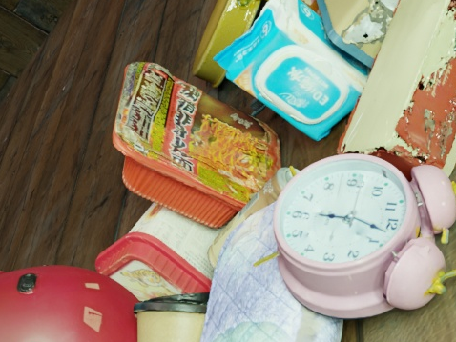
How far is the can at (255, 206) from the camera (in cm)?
81.7
